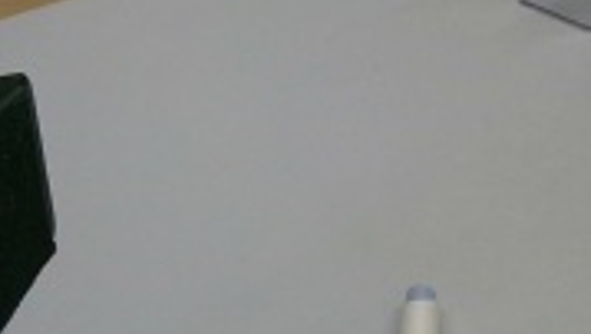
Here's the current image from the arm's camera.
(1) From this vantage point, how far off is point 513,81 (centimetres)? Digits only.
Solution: 35.3
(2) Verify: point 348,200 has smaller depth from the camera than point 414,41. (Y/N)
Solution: Y.
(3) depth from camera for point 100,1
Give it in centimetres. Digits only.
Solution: 48.2
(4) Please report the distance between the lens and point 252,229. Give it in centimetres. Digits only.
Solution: 28.4
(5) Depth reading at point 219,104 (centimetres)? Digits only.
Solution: 36.3
